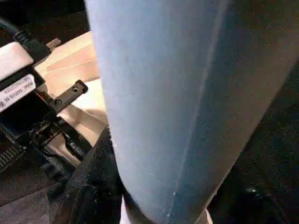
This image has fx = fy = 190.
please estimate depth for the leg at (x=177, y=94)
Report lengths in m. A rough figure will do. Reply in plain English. The leg at (x=177, y=94) sits 0.04 m from the camera.
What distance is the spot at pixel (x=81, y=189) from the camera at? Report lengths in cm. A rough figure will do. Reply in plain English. Along the camera's viewing axis, the spot at pixel (x=81, y=189) is 6 cm out.
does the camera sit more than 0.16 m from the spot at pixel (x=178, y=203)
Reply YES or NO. NO
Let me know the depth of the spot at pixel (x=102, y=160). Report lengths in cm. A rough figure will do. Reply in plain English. In camera coordinates, the spot at pixel (x=102, y=160) has a depth of 8 cm.
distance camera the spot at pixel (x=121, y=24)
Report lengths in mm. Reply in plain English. In camera coordinates, the spot at pixel (x=121, y=24) has a depth of 38 mm.
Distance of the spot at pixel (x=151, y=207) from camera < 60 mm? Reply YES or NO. NO
